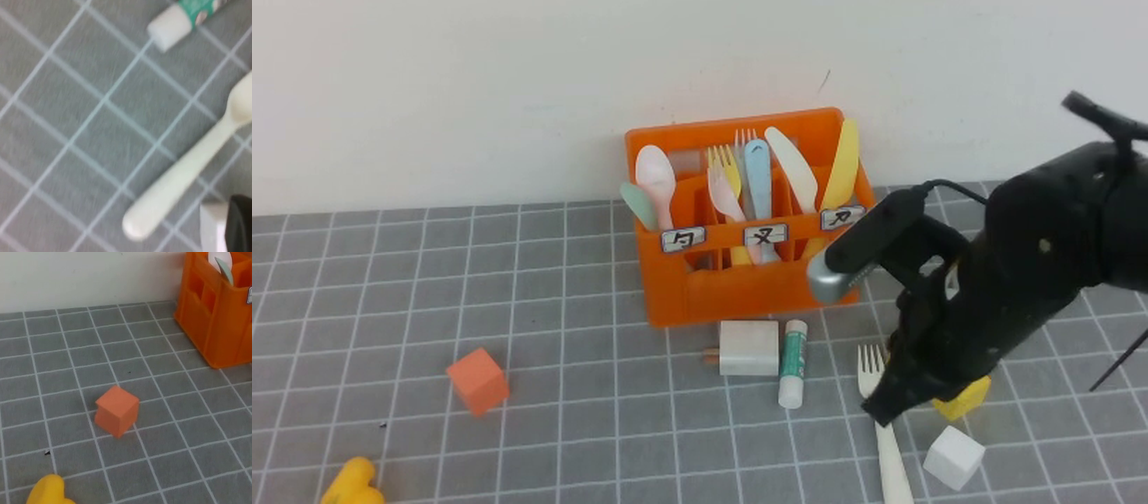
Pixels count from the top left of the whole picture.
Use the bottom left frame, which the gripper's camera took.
Determine whether the orange cube @ <118, 410> is wider than 9.4 centimeters.

no

depth from camera for the orange cube @ <118, 410>
Reply in plain English.

Relative to the camera, the orange cube @ <118, 410> sits at a depth of 46.7 centimeters.

